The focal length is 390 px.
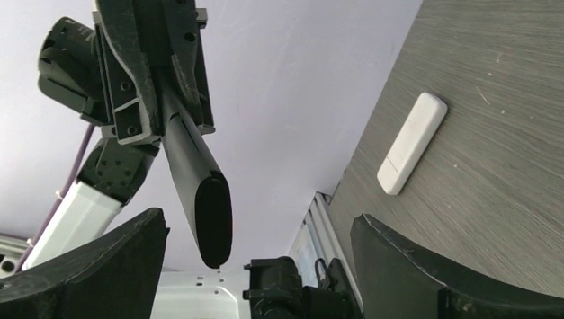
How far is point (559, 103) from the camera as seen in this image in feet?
1.079

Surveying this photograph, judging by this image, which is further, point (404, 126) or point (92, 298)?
point (404, 126)

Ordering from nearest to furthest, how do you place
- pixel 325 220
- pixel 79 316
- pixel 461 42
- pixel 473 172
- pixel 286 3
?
1. pixel 79 316
2. pixel 473 172
3. pixel 461 42
4. pixel 286 3
5. pixel 325 220

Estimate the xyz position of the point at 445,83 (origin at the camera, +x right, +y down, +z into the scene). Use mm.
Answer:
(203, -95, 496)

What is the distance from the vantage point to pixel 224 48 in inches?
27.56

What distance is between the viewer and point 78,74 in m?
0.329

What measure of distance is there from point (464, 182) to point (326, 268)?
299mm

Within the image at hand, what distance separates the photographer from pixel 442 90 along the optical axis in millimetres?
497

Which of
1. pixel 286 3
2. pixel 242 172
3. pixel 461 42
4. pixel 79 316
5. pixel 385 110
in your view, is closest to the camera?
pixel 79 316

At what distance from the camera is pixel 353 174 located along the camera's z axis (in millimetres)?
679

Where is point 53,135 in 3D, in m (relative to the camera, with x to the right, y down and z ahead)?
(-0.435, -0.046, 0.720)

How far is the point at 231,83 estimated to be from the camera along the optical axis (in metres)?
0.725

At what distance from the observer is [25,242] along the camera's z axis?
0.788 m

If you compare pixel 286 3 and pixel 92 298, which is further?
pixel 286 3

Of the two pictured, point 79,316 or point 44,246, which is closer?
point 79,316

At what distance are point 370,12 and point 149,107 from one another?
1.968 feet

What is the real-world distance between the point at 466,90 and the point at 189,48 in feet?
1.101

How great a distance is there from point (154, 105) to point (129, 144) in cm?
6.4

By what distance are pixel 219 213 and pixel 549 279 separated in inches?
10.81

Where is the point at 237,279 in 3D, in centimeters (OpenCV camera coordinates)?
(-5.9, 16.0, 51.1)

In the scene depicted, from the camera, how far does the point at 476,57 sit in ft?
1.482

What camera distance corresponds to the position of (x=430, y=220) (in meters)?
0.441

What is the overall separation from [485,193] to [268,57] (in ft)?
1.504
